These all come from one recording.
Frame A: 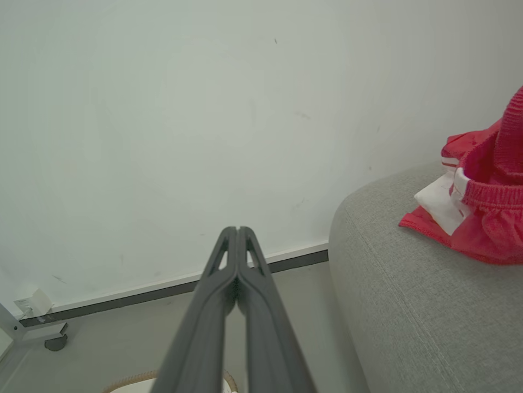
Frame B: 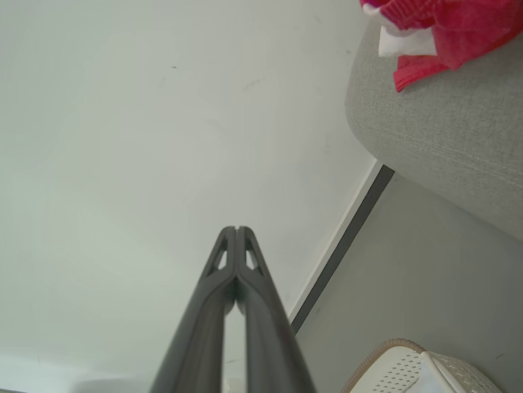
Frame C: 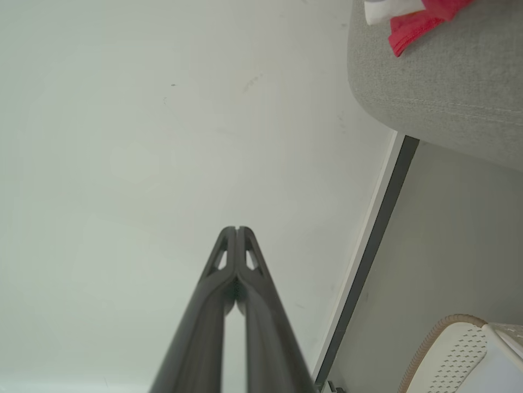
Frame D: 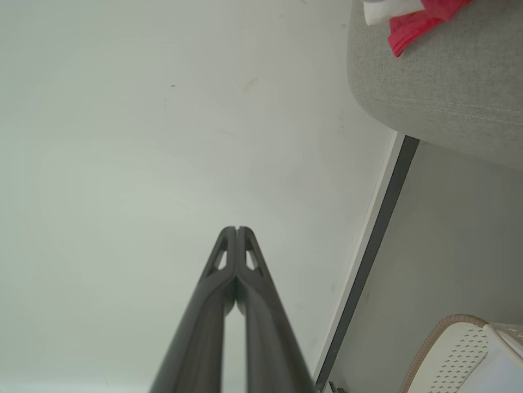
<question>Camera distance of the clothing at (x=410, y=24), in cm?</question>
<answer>21.9</answer>
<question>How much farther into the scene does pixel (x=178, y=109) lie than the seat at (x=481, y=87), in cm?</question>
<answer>39.3</answer>
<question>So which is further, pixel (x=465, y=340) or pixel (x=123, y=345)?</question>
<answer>pixel (x=123, y=345)</answer>
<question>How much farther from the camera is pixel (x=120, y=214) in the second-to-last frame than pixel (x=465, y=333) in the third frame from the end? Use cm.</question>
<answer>18.6</answer>
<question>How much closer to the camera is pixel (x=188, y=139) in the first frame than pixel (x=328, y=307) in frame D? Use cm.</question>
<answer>19.8</answer>
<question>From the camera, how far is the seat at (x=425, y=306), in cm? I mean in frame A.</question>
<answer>24.4</answer>
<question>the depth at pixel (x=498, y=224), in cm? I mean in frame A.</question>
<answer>19.8</answer>
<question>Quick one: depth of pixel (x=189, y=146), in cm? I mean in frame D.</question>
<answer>60.9</answer>
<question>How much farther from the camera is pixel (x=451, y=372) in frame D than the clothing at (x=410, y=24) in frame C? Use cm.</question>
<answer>19.5</answer>
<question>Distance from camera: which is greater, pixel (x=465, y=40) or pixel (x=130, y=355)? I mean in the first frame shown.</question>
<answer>pixel (x=130, y=355)</answer>
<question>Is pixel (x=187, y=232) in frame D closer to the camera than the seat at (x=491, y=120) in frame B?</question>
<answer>no</answer>
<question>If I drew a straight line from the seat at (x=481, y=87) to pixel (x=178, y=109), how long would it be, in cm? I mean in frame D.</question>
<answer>52.3</answer>
